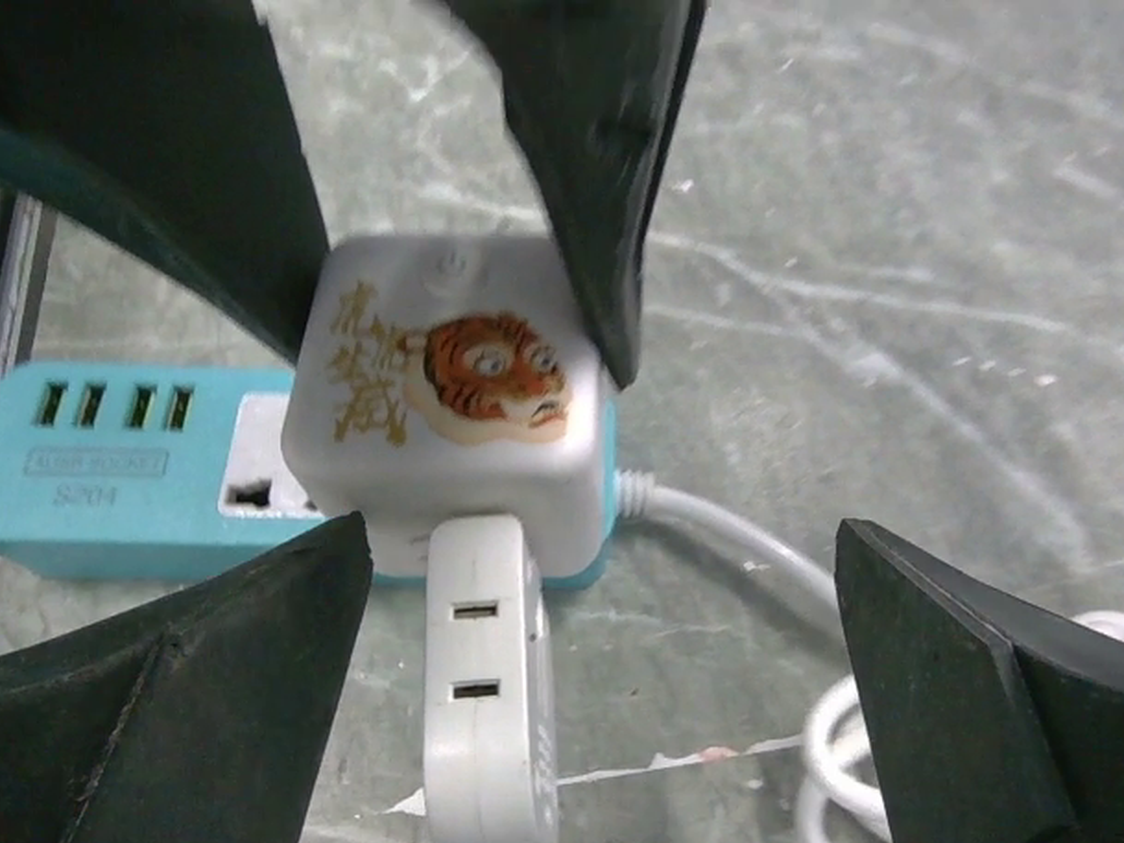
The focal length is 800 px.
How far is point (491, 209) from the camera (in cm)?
28.0
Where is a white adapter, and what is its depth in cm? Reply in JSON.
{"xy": [491, 812], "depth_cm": 12.0}
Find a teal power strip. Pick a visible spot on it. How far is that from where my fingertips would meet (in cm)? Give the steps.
Where the fingertips would meet: at (603, 539), depth ≈ 14.9 cm
Teal power strip: at (128, 484), depth ≈ 19.4 cm
Ahead = object depth - fingertip depth = 19.4 - 14.9 = 4.5 cm
Right of the fingertips ≈ -11.8 cm
Down from the fingertips ≈ -0.8 cm
Straight-line distance = √(ahead² + right² + down²) = √(4.5² + (-11.8)² + (-0.8)²) = 12.7 cm
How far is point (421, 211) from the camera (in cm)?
27.7
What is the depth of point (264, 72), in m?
0.150
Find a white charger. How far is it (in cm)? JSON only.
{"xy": [449, 425], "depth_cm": 14.2}
